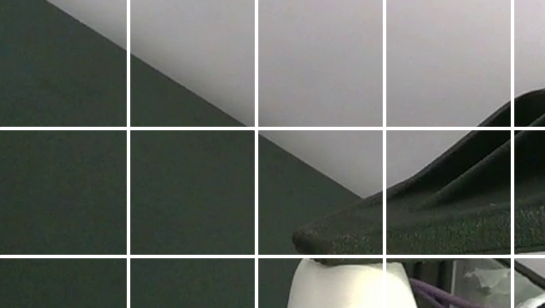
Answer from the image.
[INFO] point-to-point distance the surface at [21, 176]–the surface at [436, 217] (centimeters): 44.7
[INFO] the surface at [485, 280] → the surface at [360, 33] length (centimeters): 29.2
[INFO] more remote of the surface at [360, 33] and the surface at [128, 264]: surface at [360, 33]
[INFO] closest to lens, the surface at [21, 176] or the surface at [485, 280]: surface at [21, 176]
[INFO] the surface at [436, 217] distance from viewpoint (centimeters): 10.8
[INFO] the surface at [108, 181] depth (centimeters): 52.9
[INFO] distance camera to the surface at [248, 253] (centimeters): 53.7
